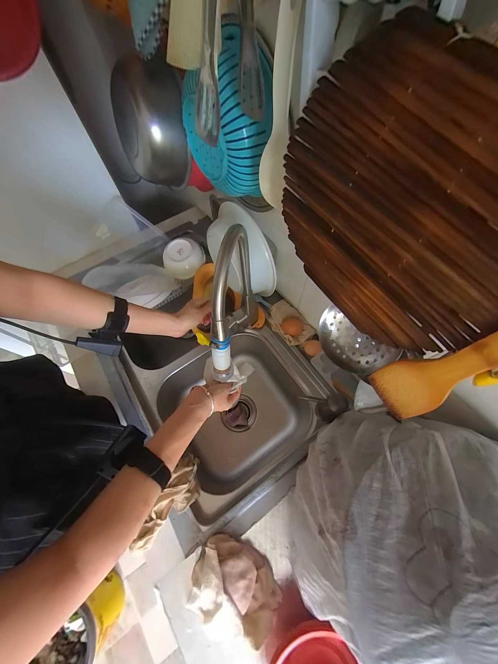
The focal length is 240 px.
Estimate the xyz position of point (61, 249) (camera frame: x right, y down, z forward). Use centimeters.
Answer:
(-65.7, -29.1, 82.6)

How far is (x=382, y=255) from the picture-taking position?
0.738 ft

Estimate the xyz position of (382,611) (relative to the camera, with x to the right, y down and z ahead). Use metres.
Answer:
(0.125, 0.261, 0.220)

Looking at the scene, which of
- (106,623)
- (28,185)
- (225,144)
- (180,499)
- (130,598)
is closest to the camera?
(225,144)

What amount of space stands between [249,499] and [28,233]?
102.8 centimetres

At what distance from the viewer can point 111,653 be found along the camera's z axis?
1.04 m

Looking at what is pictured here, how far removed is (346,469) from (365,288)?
230 millimetres

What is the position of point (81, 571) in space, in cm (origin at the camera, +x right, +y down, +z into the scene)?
(-15.9, 22.8, 22.3)

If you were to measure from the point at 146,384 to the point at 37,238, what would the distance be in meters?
0.65

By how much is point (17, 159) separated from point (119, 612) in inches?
70.39

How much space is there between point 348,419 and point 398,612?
259mm

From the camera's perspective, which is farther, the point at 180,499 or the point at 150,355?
the point at 150,355

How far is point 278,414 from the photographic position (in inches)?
31.51

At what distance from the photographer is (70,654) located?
85.9 centimetres

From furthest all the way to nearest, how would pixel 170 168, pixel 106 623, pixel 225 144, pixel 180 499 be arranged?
pixel 106 623
pixel 170 168
pixel 180 499
pixel 225 144

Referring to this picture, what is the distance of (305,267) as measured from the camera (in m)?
0.35

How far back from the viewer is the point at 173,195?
1338 mm

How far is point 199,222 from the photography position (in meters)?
0.93

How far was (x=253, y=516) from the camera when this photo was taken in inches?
19.24

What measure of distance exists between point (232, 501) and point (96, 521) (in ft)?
1.07

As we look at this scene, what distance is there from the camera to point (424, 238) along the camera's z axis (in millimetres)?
185

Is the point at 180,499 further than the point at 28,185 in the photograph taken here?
No

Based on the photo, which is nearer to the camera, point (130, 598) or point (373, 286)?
point (373, 286)
